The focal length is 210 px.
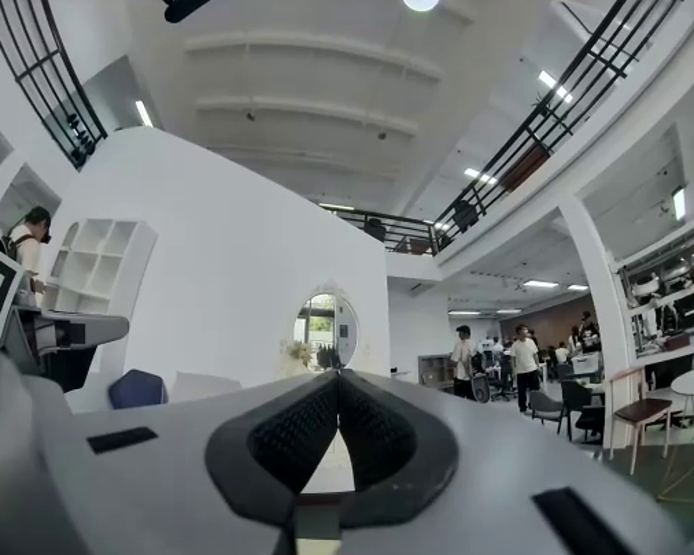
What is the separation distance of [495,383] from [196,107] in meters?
9.945

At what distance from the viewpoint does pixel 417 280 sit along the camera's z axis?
3542mm

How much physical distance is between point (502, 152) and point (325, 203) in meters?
4.961

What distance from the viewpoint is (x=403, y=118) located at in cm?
402.2

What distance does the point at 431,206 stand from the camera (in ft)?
19.144

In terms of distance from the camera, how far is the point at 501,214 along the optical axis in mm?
2300

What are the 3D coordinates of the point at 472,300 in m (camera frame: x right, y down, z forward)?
(3.492, 0.667, 5.306)

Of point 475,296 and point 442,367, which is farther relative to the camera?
point 475,296

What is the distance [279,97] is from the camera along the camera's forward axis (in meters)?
3.506

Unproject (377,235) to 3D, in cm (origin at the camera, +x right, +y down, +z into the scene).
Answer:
(58.9, -80.4, 386.1)

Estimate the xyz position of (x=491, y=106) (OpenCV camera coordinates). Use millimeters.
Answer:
(3167, -3641, 3149)

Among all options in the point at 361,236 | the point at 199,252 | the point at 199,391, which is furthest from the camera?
the point at 361,236

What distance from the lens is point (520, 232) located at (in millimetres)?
2092

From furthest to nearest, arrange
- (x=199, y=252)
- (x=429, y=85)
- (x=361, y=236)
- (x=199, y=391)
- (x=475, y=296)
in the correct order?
1. (x=475, y=296)
2. (x=429, y=85)
3. (x=361, y=236)
4. (x=199, y=252)
5. (x=199, y=391)

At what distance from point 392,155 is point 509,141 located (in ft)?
10.176

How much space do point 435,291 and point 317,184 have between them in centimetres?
439.8

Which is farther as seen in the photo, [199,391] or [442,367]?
[442,367]

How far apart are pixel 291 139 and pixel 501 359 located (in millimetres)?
7923

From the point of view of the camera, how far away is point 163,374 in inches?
41.26

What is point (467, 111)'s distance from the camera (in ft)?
9.506

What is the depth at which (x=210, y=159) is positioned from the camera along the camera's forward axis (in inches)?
66.44

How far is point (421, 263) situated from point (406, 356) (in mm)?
2066

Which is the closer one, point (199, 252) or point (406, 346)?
point (199, 252)
